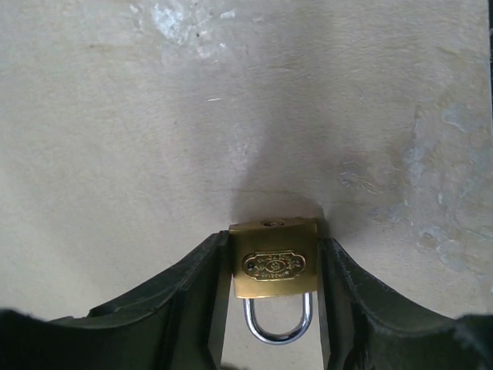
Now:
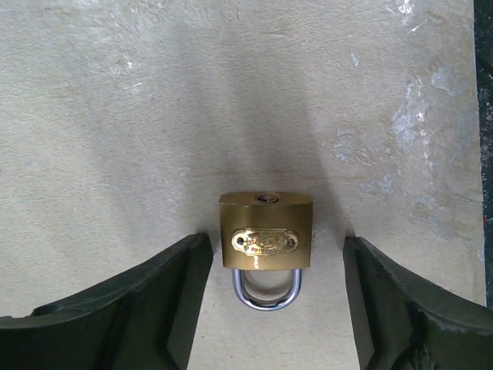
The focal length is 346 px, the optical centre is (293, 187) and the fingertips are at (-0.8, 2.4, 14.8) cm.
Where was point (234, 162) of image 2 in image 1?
[246, 181]
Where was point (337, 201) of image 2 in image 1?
[342, 224]
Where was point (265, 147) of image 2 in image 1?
[274, 170]
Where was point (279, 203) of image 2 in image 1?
[285, 226]
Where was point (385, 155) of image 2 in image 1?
[391, 185]
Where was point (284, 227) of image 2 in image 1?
[291, 248]
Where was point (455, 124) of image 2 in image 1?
[467, 160]
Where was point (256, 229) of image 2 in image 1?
[265, 253]
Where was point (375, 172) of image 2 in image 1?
[381, 201]
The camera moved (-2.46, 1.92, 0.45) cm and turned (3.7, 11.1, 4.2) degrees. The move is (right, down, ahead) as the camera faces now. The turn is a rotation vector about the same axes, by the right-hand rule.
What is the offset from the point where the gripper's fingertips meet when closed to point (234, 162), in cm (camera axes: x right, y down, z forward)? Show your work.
In image 1: (246, 181)
Lens distortion: small
With the camera's turn undone = (246, 181) rotated by (-3.7, -11.1, -4.2) degrees = (175, 210)
Parallax in x = 175 − 234 = -59 px
Pixels from centre = 175 − 293 = -118 px
Depth = (focal length × move right − pixels from centre × move ahead) ÷ parallax = (346 × (-2.46) − (-118) × 0.45) ÷ (-59) = (-851.16 − (-53.1)) ÷ (-59) = -798.06 ÷ (-59) = 13.5 cm
Right of the camera = (x − centre x) × depth ÷ focal length = (234 − 293) × 13.5 ÷ 346 = -2.3 cm
Down from the camera = (y − centre y) × depth ÷ focal length = (162 − 187) × 13.5 ÷ 346 = -1.0 cm
From the fingertips = (right, down, depth) − fingertips = (-2.3, -1.0, 13.5) − (-0.8, 2.4, 14.8) = (-1.5, -3.4, -1.3) cm
Between the fingers? no
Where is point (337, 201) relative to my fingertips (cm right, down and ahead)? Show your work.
In image 1: (342, 224)
Lens distortion: small
With the camera's turn undone = (342, 224) rotated by (-3.7, -11.1, -4.2) degrees = (278, 245)
Parallax in x = 278 − 337 = -59 px
Pixels from centre = 278 − 293 = -15 px
Depth = (focal length × move right − pixels from centre × move ahead) ÷ parallax = (346 × (-2.46) − (-15) × 0.45) ÷ (-59) = (-851.16 − (-6.75)) ÷ (-59) = -844.41 ÷ (-59) = 14.3 cm
Right of the camera = (x − centre x) × depth ÷ focal length = (337 − 293) × 14.3 ÷ 346 = 1.8 cm
Down from the camera = (y − centre y) × depth ÷ focal length = (201 − 187) × 14.3 ÷ 346 = 0.6 cm
From the fingertips = (right, down, depth) − fingertips = (1.8, 0.6, 14.3) − (-0.8, 2.4, 14.8) = (2.6, -1.8, -0.5) cm
Between the fingers? maybe
